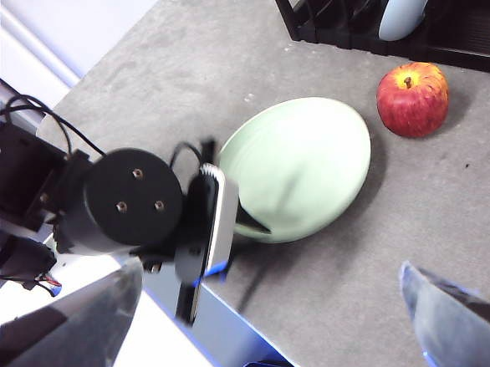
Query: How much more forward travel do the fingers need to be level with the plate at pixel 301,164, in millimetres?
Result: 329 mm
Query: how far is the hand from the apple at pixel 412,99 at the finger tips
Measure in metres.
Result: 0.299 m
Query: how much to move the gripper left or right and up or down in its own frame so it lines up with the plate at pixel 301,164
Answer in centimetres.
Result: right 3.4 cm and down 5.4 cm
